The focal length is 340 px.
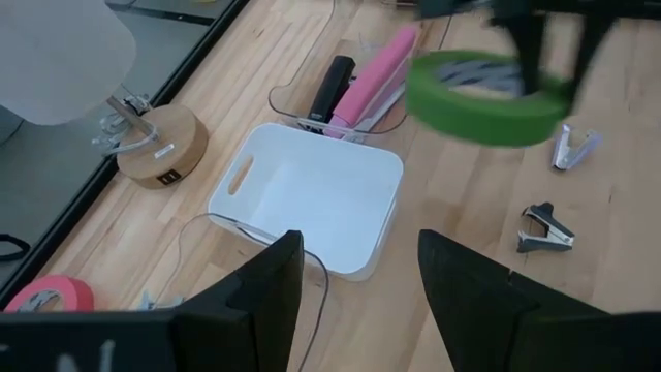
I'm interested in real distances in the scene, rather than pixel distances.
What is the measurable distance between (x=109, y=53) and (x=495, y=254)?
1.552 feet

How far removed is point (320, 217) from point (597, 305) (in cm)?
30.3

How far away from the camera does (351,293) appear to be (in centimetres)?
38.0

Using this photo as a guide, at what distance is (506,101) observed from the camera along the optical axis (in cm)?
21.9

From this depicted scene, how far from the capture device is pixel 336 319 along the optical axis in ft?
1.216

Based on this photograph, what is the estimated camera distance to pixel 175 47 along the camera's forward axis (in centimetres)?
227.3

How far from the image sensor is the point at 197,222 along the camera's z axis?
18.52 inches

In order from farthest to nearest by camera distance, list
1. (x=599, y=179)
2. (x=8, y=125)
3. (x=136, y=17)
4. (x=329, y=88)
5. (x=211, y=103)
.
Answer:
(x=136, y=17) → (x=8, y=125) → (x=211, y=103) → (x=329, y=88) → (x=599, y=179)

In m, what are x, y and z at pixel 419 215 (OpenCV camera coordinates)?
(0.105, 0.031, 0.404)

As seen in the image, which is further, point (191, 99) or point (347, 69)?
point (191, 99)

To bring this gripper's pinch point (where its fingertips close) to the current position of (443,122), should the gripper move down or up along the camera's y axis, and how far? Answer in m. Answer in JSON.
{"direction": "up", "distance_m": 0.064}

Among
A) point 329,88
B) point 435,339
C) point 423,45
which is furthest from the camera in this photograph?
point 423,45

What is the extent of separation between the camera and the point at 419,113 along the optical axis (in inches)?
9.33

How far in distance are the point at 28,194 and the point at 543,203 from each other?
2439mm

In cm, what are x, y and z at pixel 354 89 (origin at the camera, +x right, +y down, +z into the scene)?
(2.8, -13.0, 43.6)

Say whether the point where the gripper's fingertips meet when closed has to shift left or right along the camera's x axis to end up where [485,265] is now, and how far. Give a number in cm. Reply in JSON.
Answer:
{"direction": "right", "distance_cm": 2.6}

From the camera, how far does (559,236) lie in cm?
34.6

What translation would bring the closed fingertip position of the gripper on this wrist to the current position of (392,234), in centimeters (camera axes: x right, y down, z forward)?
(6.1, 3.4, 29.1)

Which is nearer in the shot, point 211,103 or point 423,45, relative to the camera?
point 423,45

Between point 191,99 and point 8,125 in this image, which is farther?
point 8,125

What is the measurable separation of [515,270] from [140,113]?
59.9 cm

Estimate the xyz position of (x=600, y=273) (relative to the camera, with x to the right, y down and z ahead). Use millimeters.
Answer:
(272, 85, 336)

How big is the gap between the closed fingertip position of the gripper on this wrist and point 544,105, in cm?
18.7

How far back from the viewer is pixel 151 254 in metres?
0.463

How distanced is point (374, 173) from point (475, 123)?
0.197 m

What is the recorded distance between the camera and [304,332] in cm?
37.1

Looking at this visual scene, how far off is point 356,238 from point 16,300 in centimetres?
46.4
